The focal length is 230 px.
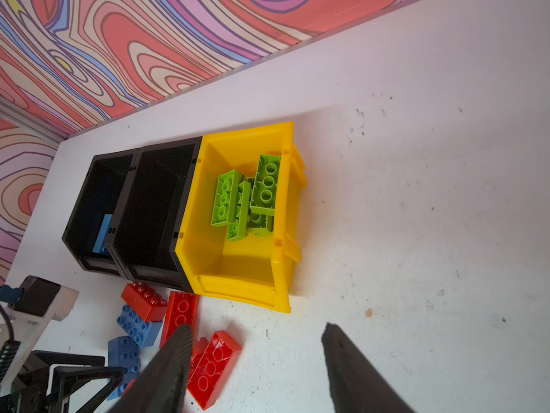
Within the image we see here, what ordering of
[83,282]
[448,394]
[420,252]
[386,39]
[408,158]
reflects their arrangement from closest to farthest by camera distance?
[448,394] → [420,252] → [408,158] → [386,39] → [83,282]

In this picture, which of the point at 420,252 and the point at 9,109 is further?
the point at 9,109

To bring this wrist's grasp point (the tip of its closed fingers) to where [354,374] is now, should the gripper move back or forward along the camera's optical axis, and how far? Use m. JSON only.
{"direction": "back", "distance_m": 0.023}

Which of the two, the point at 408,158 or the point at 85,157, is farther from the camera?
the point at 85,157

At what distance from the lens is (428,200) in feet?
0.841

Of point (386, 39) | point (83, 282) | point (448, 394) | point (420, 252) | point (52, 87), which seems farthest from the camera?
point (52, 87)

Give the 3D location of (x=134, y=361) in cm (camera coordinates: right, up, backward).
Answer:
(-19.3, -19.8, -30.3)

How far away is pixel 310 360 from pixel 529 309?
0.615ft

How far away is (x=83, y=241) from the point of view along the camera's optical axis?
0.363 meters

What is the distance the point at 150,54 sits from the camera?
0.452m

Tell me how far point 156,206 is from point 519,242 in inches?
16.65

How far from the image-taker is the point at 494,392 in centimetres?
19.4

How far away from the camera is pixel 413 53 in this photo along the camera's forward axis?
32.8 cm

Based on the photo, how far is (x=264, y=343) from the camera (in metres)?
0.262

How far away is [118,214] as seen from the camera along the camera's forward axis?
30.7 cm

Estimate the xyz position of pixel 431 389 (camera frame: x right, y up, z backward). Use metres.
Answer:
(0.131, -0.144, -0.205)

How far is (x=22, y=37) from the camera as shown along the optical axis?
429mm

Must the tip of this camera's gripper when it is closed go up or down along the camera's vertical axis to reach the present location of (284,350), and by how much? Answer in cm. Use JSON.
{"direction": "down", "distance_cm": 9.5}

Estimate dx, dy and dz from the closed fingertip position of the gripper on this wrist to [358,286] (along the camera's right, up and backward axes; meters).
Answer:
(0.093, -0.028, -0.155)

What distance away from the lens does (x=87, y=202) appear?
1.224 feet

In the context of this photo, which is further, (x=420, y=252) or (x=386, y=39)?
(x=386, y=39)

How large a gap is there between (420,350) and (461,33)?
356 mm

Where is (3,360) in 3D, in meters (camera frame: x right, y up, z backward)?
(-0.240, -0.127, -0.187)

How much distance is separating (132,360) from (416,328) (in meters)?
0.346

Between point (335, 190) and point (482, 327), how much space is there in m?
0.175

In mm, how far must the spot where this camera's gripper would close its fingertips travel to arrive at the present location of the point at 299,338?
180

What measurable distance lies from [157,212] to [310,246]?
241mm
